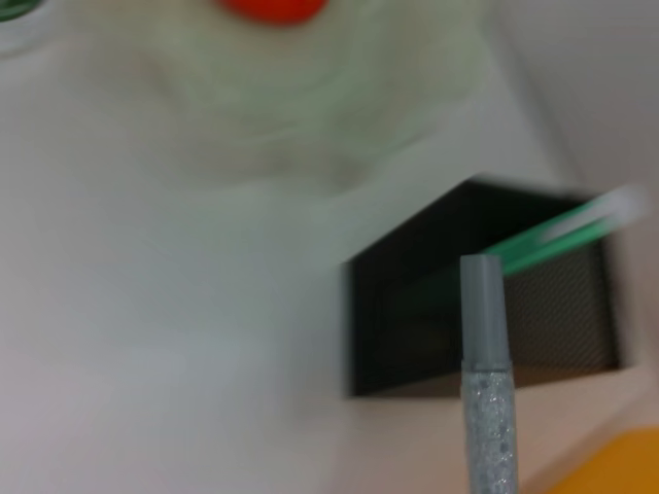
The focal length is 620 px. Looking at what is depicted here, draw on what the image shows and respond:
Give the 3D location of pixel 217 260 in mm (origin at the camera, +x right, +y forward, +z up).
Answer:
(-58, 303, -6)

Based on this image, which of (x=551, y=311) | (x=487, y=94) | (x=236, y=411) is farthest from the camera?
(x=487, y=94)

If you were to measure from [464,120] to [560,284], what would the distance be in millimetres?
173

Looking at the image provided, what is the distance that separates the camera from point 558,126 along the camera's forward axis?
0.41m

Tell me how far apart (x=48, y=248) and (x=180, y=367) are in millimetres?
77

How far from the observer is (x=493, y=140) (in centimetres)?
40.5

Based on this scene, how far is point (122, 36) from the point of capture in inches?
12.58

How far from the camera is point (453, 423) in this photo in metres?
0.33

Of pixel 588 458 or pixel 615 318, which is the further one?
pixel 588 458

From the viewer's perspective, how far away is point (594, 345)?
24.8cm

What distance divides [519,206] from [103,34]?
0.22 metres

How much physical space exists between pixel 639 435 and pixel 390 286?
0.21 m

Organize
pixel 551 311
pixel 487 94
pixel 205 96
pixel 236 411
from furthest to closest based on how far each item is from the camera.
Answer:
1. pixel 487 94
2. pixel 205 96
3. pixel 236 411
4. pixel 551 311

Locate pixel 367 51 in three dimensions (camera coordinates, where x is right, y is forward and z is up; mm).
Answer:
(19, 374, 117)

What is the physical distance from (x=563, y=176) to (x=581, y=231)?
0.18 meters

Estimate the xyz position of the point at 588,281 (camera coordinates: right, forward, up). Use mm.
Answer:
(104, 259, -14)

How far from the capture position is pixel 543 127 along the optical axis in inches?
16.72

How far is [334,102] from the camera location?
358 mm

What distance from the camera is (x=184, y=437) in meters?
0.27

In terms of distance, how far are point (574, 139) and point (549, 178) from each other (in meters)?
0.03

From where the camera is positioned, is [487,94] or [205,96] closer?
[205,96]

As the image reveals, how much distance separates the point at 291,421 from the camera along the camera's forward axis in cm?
29.5
